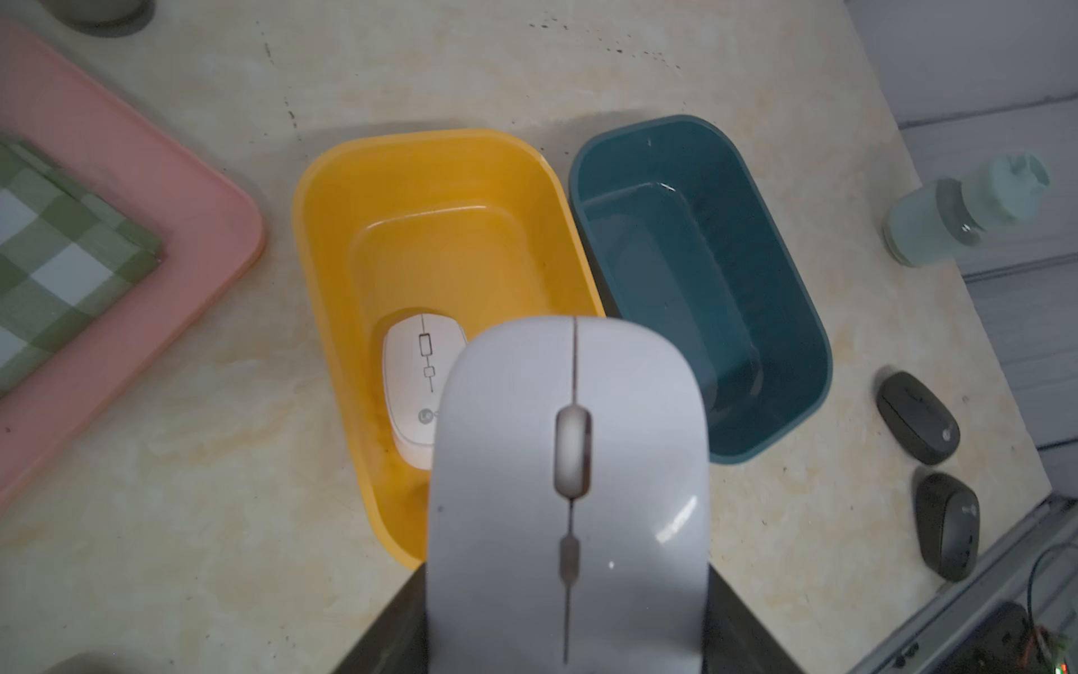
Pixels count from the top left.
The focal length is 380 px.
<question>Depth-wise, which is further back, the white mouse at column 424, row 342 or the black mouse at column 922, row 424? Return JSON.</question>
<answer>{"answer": "black mouse"}</answer>
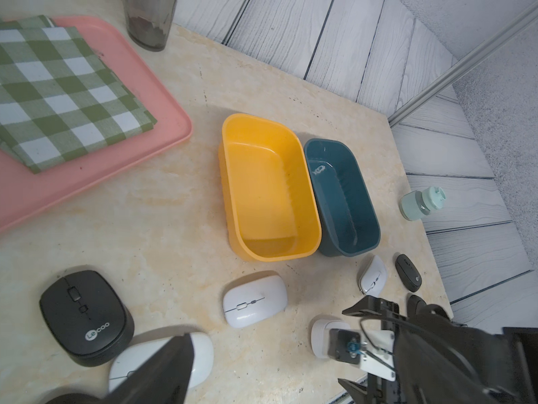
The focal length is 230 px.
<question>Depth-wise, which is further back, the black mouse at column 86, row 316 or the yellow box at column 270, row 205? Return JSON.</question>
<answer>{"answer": "yellow box"}</answer>
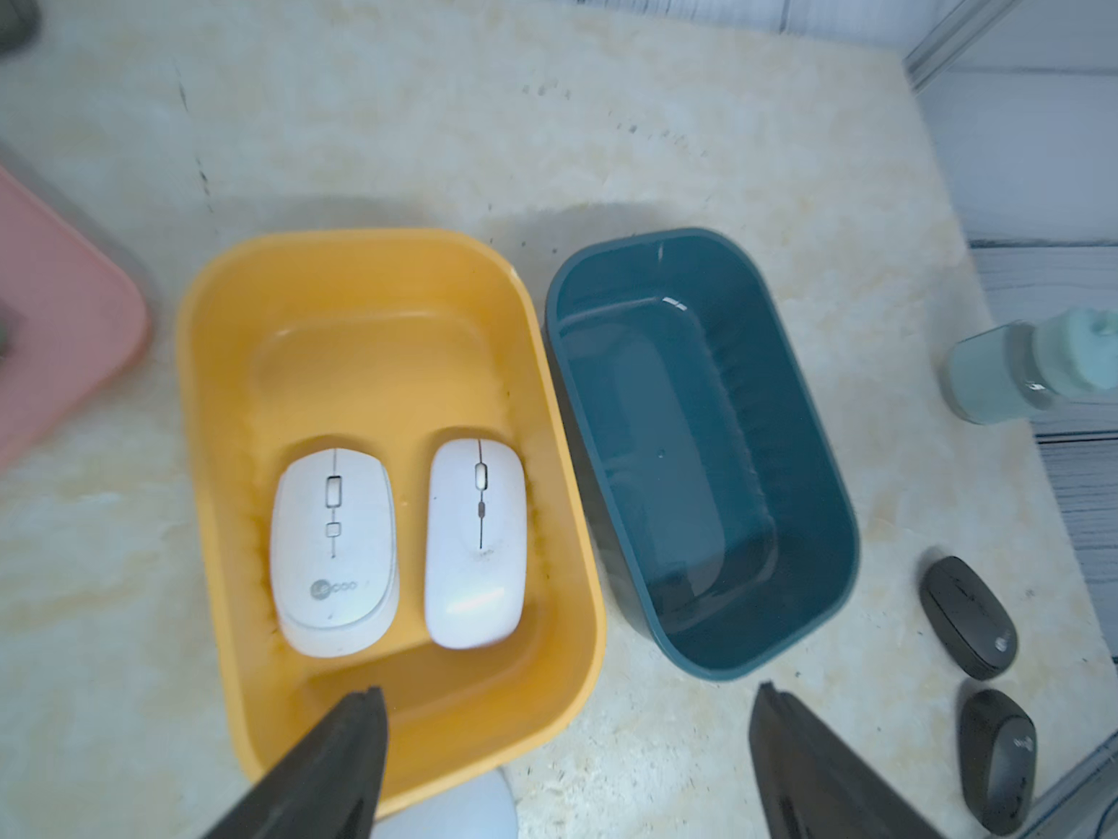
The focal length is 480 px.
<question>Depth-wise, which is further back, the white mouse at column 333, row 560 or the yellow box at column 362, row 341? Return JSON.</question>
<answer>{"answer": "yellow box"}</answer>
